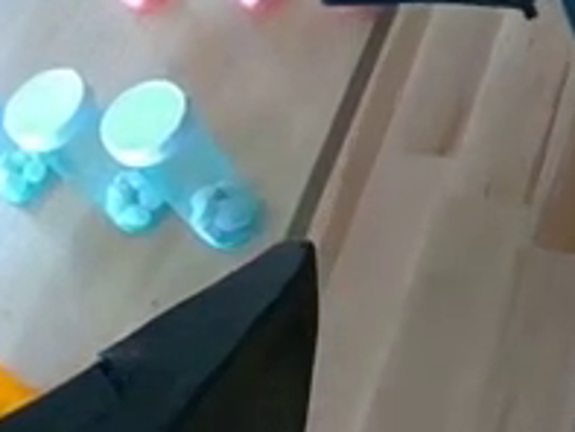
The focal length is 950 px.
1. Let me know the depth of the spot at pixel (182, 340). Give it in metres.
0.083 m
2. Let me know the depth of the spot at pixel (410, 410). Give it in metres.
0.427 m
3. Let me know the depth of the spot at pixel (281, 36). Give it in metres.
0.361 m
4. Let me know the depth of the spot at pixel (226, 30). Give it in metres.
0.374 m
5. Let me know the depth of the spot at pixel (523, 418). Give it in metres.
0.403 m
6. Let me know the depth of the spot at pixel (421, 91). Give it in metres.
0.516 m
